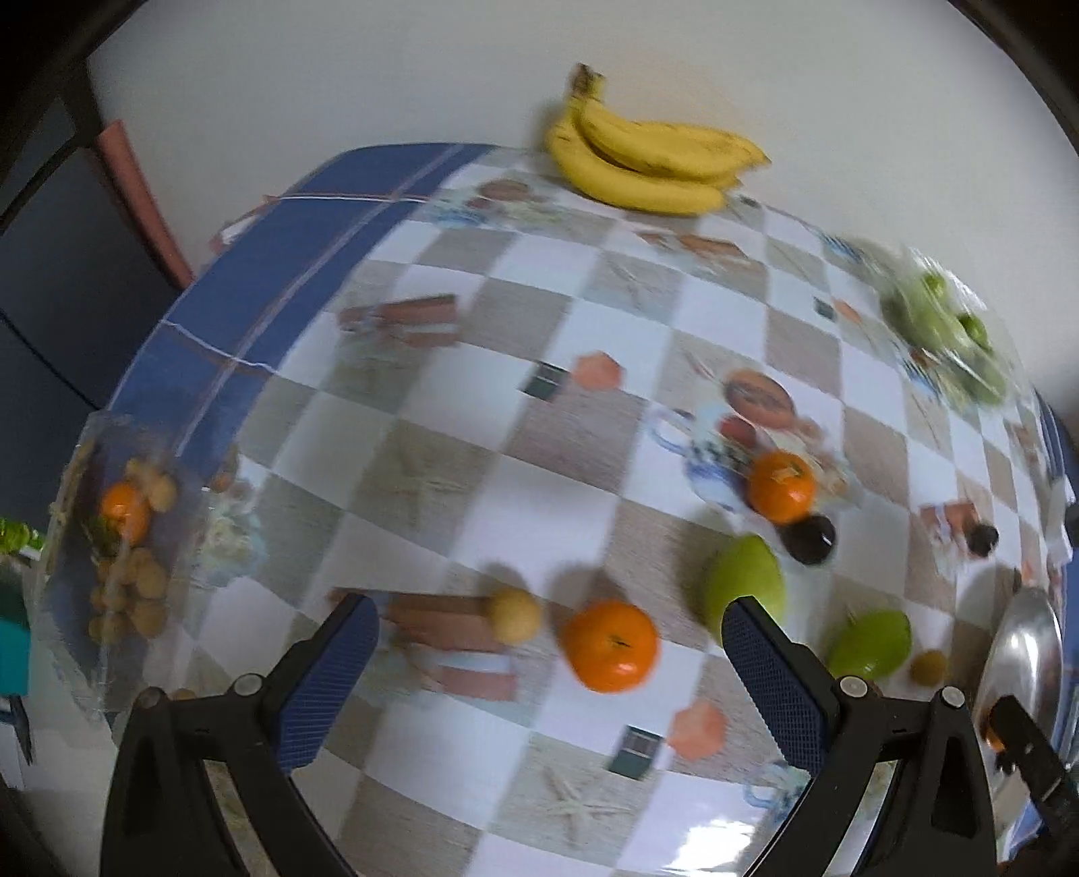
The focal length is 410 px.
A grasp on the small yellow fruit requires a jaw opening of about 2.3 centimetres.
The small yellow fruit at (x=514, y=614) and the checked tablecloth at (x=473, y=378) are 13.9 centimetres apart.
